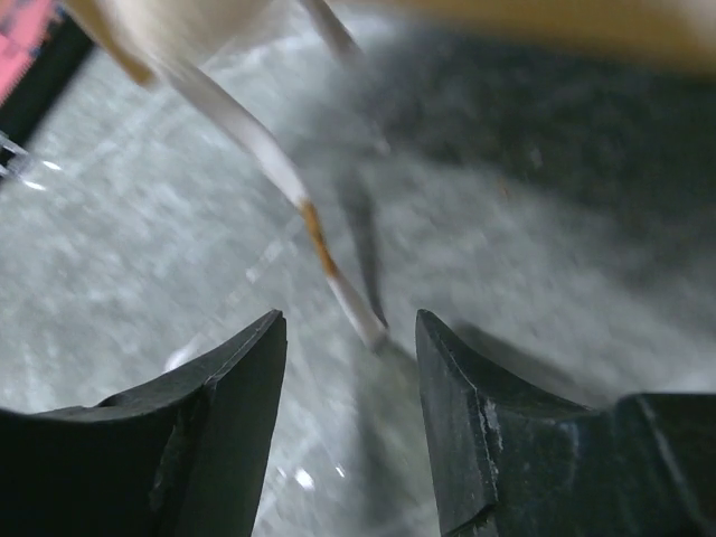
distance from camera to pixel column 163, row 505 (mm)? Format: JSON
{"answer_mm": 66}

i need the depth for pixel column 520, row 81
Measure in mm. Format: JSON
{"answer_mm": 183}

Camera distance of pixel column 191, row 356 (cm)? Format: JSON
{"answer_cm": 20}

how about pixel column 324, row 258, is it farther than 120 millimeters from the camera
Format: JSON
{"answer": true}

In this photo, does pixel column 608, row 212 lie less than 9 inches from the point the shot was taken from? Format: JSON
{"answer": true}

